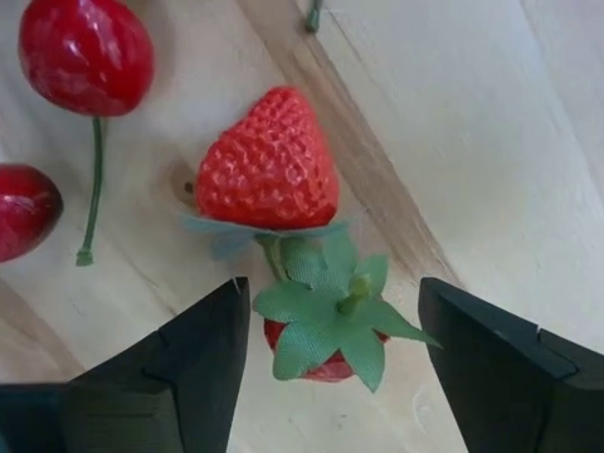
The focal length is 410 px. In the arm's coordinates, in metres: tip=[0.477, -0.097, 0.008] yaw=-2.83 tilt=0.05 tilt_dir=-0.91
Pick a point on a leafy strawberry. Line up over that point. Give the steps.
Leafy strawberry: pixel (327, 334)
Where the gripper would land: (345, 296)
Offset right in the image ≈ -0.006 m
Offset up in the image ≈ -0.002 m
Image right, in the arm's axes = (cos(yaw), sin(yaw)) = (cos(-2.83), sin(-2.83)) = (-0.952, -0.307)
Image up, in the arm's axes = (-sin(yaw), cos(yaw)) = (0.307, -0.952)
Move = offset right × image right + offset up × image up = -0.006 × (-0.952, -0.307) + (-0.002) × (0.307, -0.952) = (0.005, 0.004) m
Goal = tip + move = (0.477, -0.097) + (0.005, 0.004) = (0.482, -0.093) m
Distance to move = √(0.005² + 0.004²) = 0.006 m
Already lined up (within 0.02 m)? 0.006 < 0.02, so yes
